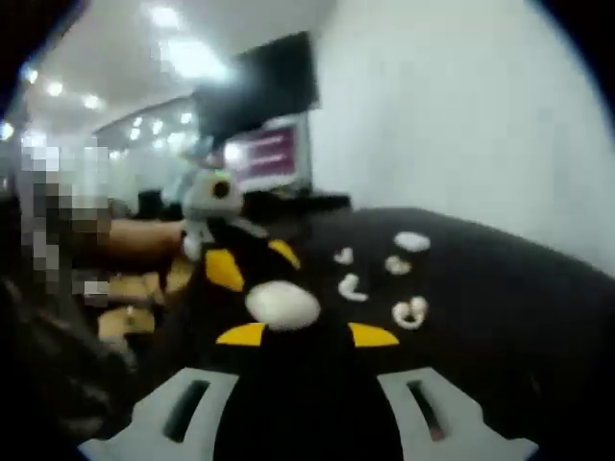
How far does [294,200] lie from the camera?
51.30 inches

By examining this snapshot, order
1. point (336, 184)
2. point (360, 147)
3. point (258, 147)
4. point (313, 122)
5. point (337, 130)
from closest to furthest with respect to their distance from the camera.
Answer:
point (258, 147)
point (360, 147)
point (337, 130)
point (336, 184)
point (313, 122)

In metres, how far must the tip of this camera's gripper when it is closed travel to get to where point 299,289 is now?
0.042

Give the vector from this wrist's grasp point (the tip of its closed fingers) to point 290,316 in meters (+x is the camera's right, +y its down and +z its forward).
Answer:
(-0.024, 0.004, 0.007)

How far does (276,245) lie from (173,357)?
15.7cm

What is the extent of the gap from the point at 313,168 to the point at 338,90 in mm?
1125

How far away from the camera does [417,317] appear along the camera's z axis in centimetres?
13.5

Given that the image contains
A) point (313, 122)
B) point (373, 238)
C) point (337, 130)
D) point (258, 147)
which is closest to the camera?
point (373, 238)

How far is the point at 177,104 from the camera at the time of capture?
2.066 meters

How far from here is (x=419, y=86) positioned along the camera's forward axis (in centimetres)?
53.9

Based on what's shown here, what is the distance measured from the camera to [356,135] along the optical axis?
3.825 ft

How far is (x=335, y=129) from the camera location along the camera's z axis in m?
1.473

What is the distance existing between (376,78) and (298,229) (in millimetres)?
905

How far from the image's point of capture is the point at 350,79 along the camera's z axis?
103.7 centimetres

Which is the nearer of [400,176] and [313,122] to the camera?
[400,176]

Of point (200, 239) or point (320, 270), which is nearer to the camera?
point (200, 239)

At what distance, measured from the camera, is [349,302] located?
18.1 centimetres

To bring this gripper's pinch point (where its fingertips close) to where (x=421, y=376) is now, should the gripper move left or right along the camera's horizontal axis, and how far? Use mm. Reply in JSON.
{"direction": "right", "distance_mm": 27}

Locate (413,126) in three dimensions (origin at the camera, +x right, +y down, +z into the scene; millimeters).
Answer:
(416, -418, 650)

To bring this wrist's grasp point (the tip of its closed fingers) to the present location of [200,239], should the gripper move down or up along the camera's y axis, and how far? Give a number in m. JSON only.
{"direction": "up", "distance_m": 0.047}

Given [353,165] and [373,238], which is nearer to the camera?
[373,238]

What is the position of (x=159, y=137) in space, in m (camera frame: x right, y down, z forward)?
(-2.165, -1.366, 2.135)

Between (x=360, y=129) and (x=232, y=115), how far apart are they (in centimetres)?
74.0

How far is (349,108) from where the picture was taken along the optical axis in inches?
45.59

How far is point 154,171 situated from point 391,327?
323.9 centimetres

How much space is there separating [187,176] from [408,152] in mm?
800

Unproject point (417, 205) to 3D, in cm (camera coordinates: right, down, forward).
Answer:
(44.1, -10.8, 73.7)
